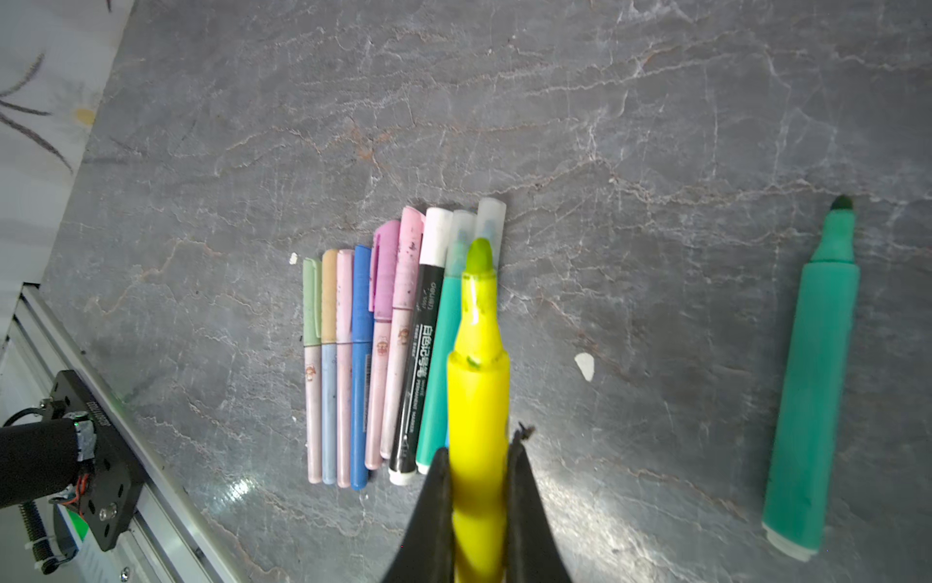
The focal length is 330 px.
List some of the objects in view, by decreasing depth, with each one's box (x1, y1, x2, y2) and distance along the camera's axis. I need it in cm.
- green capped pen: [303, 258, 322, 483], 22.6 cm
- pink pen: [336, 249, 354, 488], 21.2 cm
- blue pen: [321, 249, 338, 484], 20.5 cm
- blue pen: [350, 245, 374, 491], 20.4 cm
- pink pen: [365, 220, 400, 470], 20.2 cm
- pink pen: [380, 206, 425, 460], 19.7 cm
- green highlighter: [763, 196, 860, 561], 11.5 cm

